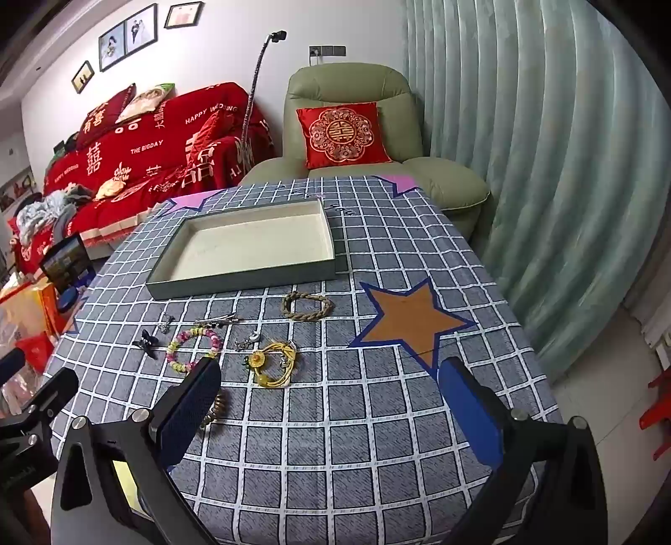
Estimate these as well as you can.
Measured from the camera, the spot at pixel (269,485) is 16.9 centimeters away.
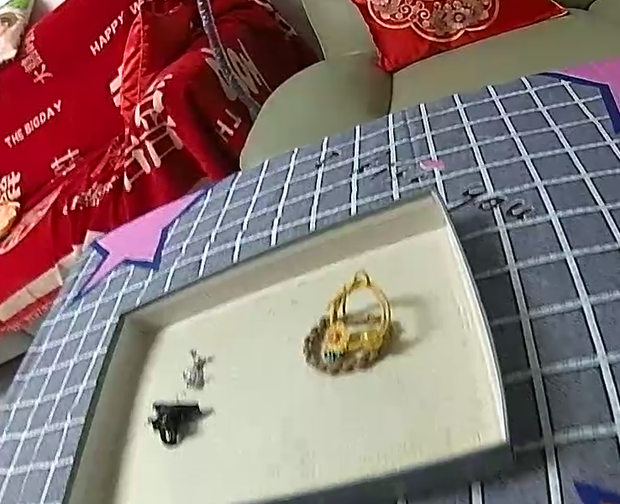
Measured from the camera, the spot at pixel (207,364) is 38.0 centimeters away.
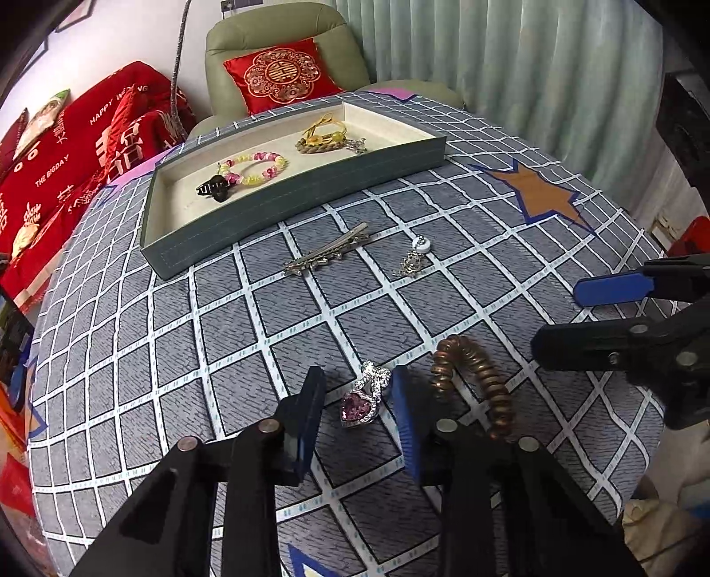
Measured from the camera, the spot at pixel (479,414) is 11.4 centimeters away.
